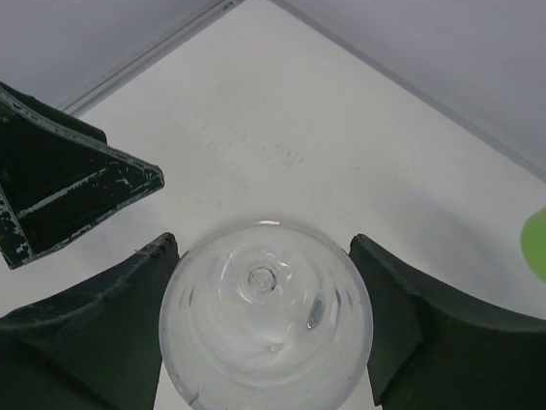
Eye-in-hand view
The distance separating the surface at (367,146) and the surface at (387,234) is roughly 138mm.
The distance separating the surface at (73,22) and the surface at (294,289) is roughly 575mm.
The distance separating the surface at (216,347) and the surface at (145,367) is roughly 21mm.
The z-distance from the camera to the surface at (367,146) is 557mm.
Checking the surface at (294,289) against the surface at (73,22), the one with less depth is the surface at (294,289).
